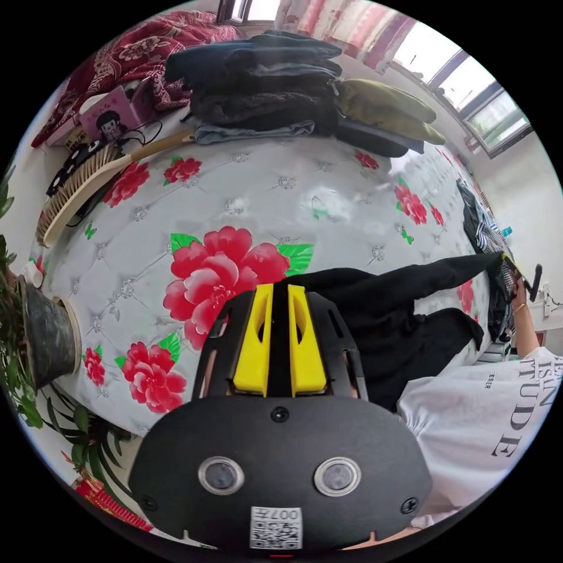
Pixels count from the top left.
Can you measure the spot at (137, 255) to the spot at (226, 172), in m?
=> 0.254 meters
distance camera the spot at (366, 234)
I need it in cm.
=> 33.9 centimeters
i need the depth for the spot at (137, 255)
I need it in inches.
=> 9.5 inches
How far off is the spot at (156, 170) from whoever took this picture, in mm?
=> 268 millimeters
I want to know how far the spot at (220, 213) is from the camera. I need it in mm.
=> 282 millimeters
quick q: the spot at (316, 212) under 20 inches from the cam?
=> yes
